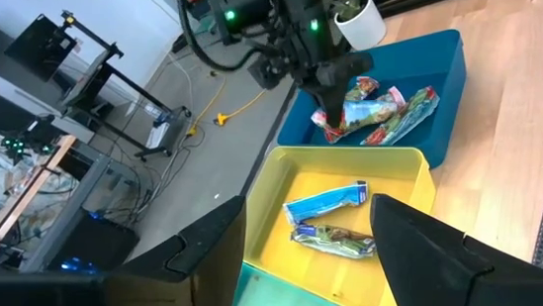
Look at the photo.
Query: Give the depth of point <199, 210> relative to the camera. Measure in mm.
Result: Looks like 2363 millimeters.
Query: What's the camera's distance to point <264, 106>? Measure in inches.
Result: 102.5 inches, roughly.
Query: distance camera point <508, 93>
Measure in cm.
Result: 39.6 centimeters.
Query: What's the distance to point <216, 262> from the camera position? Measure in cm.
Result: 6.8 centimeters.
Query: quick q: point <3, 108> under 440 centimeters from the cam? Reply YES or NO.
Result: YES
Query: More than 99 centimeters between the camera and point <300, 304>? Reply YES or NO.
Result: NO
